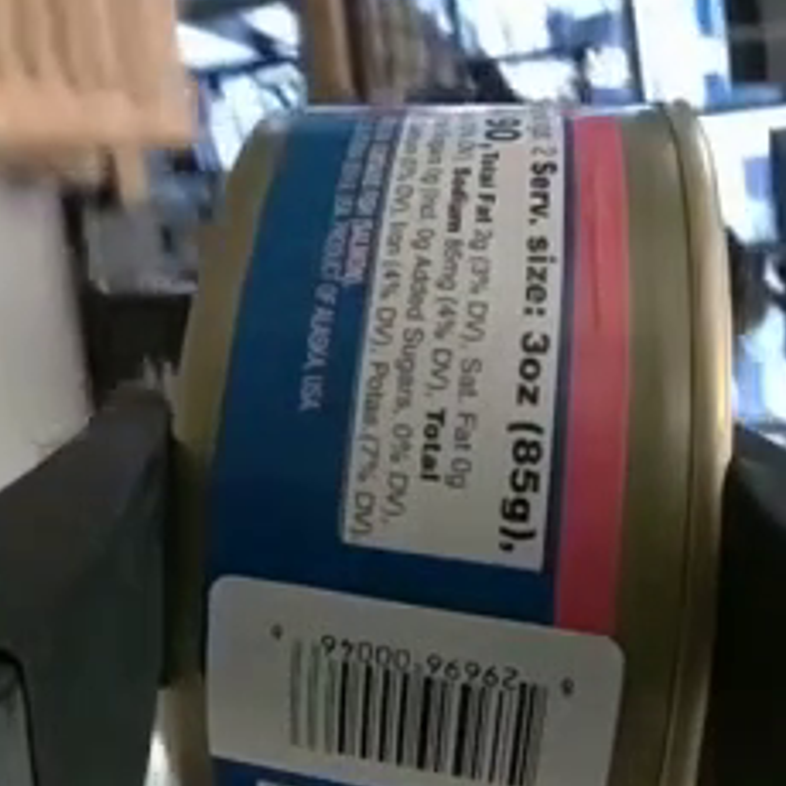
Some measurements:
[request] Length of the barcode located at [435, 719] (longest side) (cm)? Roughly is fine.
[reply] Best guess, 2 centimetres.
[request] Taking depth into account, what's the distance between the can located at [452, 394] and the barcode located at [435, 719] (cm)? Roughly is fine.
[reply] Roughly 3 centimetres.
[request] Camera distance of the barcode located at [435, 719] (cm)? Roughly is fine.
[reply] Estimated at 9 centimetres.
